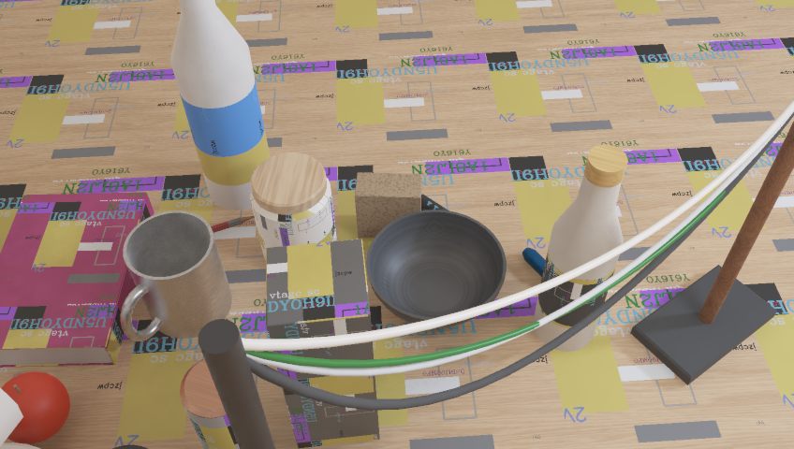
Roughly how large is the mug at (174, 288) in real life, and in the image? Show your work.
Actual size ≈ 12.2 cm
Edges: (170, 211), (177, 337)
Apparent size = √((177 − 170)² + (337 − 211)²) = 126 px
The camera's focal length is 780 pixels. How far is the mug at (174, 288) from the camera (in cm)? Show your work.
Depth = focal length × actual size / apparent size = 780 × 12.2 / 126 = 75.5 cm
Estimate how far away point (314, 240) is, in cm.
77.8
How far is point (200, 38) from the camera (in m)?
0.720
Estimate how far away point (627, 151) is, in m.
0.929
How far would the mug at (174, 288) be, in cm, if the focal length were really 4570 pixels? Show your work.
Depth = focal length × actual size / apparent size = 4570 × 12.2 / 126 = 442.5 cm
